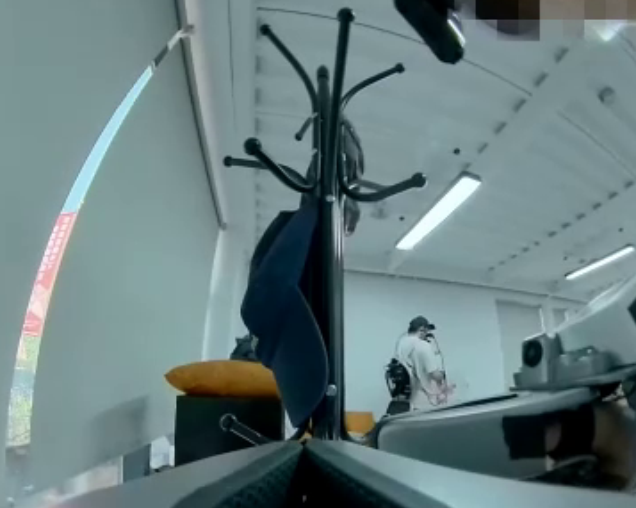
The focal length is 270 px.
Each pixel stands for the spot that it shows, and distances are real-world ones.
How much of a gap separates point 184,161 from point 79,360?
1170 mm

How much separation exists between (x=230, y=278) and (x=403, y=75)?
6.731ft

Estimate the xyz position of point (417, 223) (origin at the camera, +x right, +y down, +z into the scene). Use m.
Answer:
(0.909, -0.296, 2.446)

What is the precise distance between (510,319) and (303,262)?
4735 mm

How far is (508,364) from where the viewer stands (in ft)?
11.070

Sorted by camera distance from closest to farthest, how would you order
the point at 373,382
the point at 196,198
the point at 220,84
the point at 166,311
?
the point at 166,311 < the point at 220,84 < the point at 196,198 < the point at 373,382

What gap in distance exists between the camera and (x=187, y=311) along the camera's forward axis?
5.216 ft

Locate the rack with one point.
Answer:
[339,134]

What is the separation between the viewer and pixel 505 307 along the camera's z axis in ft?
12.570

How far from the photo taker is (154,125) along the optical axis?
981mm

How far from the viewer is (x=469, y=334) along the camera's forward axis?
350.8 cm

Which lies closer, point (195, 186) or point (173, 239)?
point (173, 239)

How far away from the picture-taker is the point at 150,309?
1.041 meters

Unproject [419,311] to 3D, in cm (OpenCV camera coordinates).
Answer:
(141.5, 74.9, 355.1)

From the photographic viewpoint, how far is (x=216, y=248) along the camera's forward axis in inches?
95.29

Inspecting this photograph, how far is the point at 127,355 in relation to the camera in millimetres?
812

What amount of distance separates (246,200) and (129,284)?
179.8 centimetres

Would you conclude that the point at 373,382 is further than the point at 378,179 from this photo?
Yes
